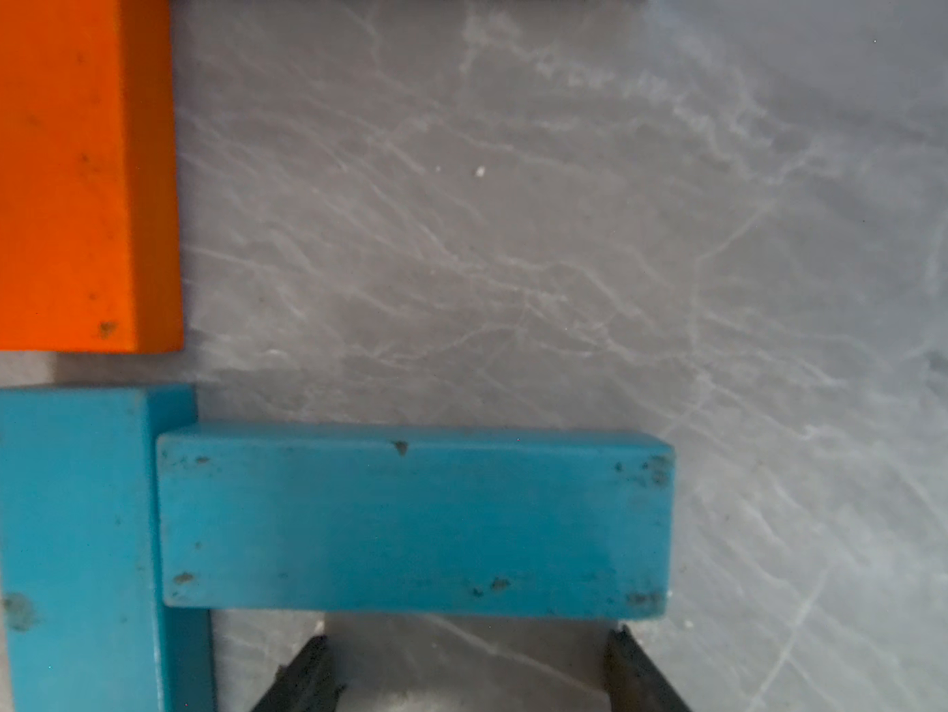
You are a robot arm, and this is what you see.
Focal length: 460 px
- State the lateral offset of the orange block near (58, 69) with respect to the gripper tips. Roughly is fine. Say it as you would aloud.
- Left by seven centimetres.
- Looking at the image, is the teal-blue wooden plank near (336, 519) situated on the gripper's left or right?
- Left.
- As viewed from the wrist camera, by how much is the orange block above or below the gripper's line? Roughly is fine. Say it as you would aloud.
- Up by ten centimetres.
